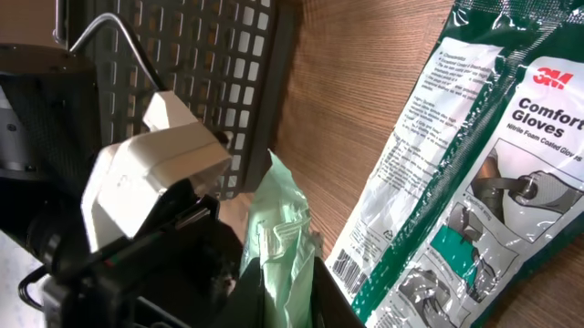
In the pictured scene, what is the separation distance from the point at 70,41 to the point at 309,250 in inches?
13.76

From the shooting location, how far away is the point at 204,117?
418 millimetres

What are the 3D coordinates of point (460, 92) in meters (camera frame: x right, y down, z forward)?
(0.112, -0.047, 0.192)

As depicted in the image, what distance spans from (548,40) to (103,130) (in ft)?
1.369

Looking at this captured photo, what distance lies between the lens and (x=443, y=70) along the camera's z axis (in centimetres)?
20.6

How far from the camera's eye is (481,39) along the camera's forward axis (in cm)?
18.5

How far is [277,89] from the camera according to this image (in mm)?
465

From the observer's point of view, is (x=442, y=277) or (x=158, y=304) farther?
(x=442, y=277)

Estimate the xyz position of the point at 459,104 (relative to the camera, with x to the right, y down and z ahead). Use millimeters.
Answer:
(112, -39, 193)

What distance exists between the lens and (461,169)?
19.2cm

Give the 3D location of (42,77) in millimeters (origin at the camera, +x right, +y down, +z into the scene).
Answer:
(-120, -42, 142)

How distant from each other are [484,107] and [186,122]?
0.568ft

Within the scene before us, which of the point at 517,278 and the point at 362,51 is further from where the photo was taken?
the point at 362,51

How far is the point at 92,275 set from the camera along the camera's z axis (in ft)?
0.415

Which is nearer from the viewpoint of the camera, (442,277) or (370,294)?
(442,277)

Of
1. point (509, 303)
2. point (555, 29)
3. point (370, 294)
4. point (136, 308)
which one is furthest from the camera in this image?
point (370, 294)

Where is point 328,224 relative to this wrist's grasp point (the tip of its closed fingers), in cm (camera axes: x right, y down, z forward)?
(4.4, 3.5, 24.1)

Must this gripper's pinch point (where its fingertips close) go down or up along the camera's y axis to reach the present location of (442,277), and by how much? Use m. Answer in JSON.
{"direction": "down", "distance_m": 0.043}

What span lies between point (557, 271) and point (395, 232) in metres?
0.099

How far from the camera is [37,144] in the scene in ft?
0.501

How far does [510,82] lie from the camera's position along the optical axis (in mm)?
167

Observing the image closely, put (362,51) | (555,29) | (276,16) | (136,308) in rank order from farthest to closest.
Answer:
(276,16)
(362,51)
(555,29)
(136,308)

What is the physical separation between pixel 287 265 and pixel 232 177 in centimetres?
40.8

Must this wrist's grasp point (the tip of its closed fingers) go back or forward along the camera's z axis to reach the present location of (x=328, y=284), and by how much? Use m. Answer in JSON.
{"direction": "back", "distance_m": 0.022}

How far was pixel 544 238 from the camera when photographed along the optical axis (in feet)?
0.488

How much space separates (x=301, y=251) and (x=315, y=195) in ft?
0.924

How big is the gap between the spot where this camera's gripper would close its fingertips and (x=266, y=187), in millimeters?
34
